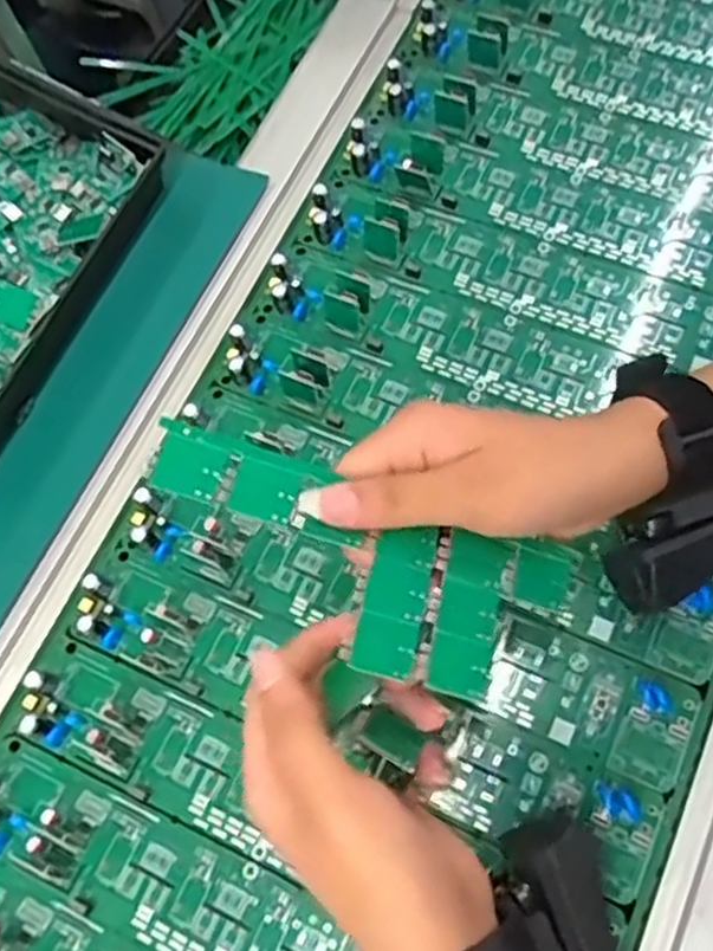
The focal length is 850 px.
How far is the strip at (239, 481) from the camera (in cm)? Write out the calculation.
Edges: (148, 476), (357, 538)
True size ≈ 7.7 cm
Size in pixels = √((357 − 148)² + (538 − 476)²) = 218 px
Depth = focal length × true size / size in pixels = 850 × 7.7 / 218 = 30.0 cm
